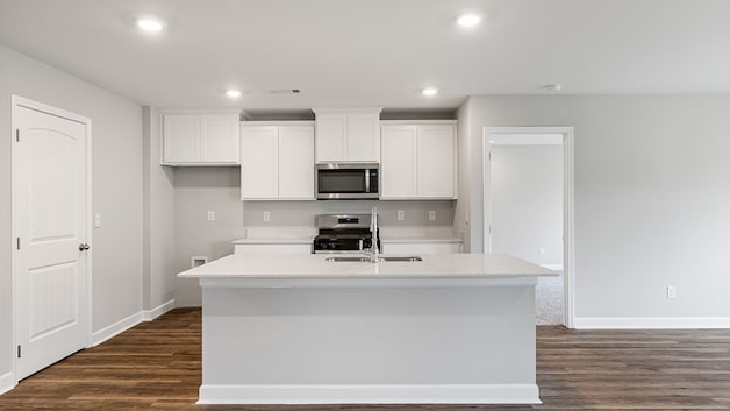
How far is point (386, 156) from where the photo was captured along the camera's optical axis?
15.8ft

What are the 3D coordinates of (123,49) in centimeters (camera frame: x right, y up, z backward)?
(-170, 110, -293)

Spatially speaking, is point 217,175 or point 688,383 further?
point 217,175

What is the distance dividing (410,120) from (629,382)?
3.23m

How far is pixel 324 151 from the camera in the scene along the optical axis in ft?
15.6

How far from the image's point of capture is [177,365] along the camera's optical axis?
326 cm

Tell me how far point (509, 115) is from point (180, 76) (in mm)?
3131

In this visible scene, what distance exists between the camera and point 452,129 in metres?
4.81

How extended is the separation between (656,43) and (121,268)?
16.4ft

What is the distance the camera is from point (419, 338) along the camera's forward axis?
263 cm

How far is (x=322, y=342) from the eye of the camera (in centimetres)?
263

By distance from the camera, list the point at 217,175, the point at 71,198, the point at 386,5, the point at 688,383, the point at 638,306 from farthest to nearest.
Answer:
the point at 217,175 > the point at 638,306 > the point at 71,198 > the point at 688,383 > the point at 386,5

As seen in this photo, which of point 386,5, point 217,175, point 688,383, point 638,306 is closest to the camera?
point 386,5

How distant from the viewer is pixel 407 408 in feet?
8.34

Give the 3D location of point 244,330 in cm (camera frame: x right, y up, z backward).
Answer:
(-76, -79, -262)

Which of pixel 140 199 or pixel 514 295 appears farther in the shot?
pixel 140 199

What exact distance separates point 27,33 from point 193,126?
2.17m

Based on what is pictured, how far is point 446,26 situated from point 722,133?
3.55 metres

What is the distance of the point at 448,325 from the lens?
8.64 ft

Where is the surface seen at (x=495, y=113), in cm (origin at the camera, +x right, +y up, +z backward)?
(133, 94, -423)

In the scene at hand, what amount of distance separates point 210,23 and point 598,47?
2.61m

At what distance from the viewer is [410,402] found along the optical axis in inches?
102

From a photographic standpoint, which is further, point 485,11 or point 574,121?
point 574,121
